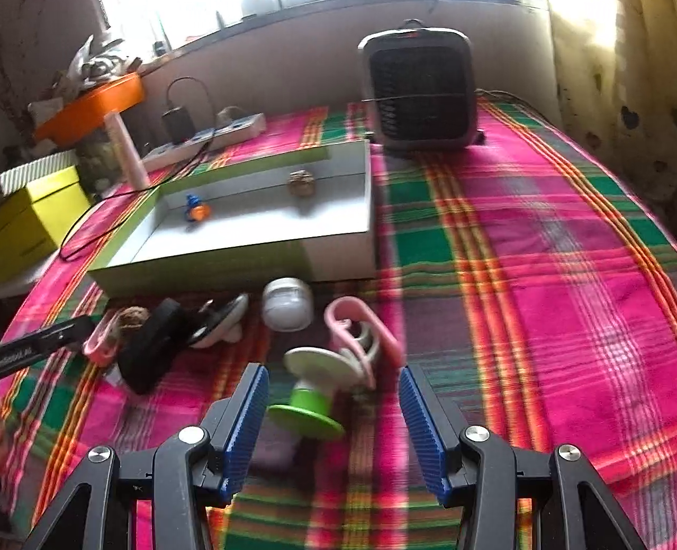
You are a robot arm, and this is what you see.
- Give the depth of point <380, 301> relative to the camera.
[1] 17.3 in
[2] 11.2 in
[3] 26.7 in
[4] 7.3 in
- [4]
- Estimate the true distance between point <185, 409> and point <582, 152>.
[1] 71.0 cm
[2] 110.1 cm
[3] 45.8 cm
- [3]
